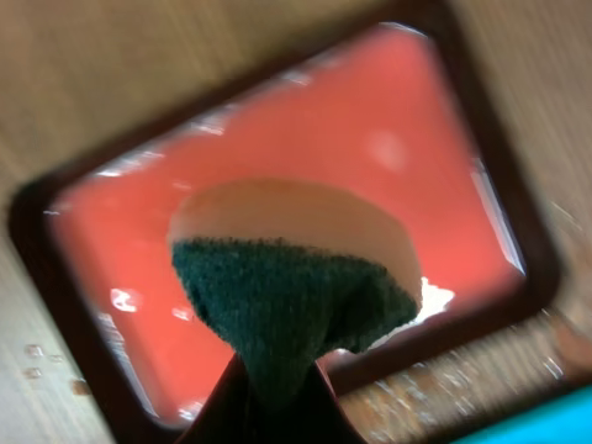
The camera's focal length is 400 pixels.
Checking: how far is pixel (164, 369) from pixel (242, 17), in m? It's about 0.229 metres.
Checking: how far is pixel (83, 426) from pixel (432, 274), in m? It's about 0.260 metres.
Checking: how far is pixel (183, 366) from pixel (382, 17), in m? It's about 0.245 metres.
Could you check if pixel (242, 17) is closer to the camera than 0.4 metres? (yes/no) Yes.
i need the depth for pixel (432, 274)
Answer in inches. I'd say 9.9 inches.
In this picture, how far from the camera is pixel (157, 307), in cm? Its depth is about 25.4 centimetres.
